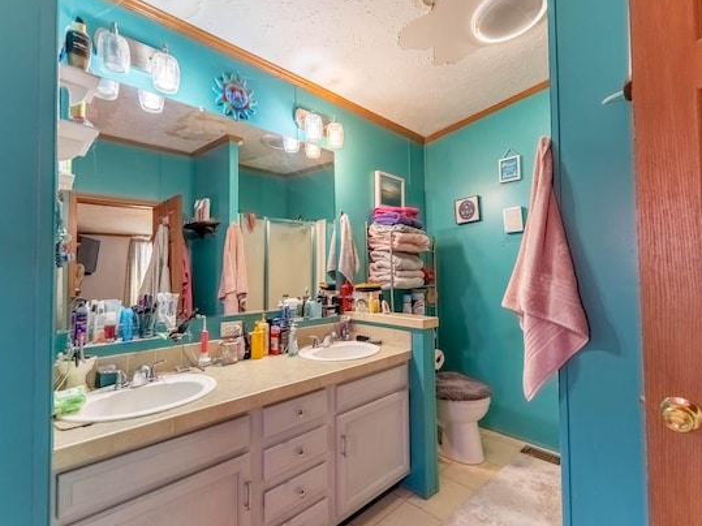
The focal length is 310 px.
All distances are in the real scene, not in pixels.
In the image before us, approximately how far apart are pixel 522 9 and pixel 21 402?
2.35m

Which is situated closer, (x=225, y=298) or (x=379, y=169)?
(x=225, y=298)

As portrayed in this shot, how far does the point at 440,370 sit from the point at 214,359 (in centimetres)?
197

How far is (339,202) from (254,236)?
725 mm

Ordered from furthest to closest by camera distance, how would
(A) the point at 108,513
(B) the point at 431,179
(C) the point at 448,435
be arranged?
(B) the point at 431,179 → (C) the point at 448,435 → (A) the point at 108,513

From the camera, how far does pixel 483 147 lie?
257 cm

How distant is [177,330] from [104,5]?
146 cm

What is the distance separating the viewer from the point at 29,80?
23.2 inches

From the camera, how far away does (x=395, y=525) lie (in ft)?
5.18

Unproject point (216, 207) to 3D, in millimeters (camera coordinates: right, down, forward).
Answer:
(-718, -295, 1652)

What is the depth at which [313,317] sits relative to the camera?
2012 millimetres

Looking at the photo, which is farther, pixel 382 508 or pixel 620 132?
pixel 382 508

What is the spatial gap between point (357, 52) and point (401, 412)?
2066 mm

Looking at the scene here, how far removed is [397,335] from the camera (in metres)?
1.87

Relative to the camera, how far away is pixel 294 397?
1.28 m

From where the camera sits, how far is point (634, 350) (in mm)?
874

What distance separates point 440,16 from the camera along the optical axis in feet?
5.21

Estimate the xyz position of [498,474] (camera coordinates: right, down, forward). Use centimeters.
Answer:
(92, 133, 200)

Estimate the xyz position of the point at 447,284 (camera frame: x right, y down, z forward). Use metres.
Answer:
(0.85, 0.19, 2.80)

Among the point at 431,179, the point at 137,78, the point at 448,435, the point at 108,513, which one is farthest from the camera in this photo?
the point at 431,179

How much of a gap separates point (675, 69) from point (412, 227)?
187 cm

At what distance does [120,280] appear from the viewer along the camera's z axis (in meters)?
1.35
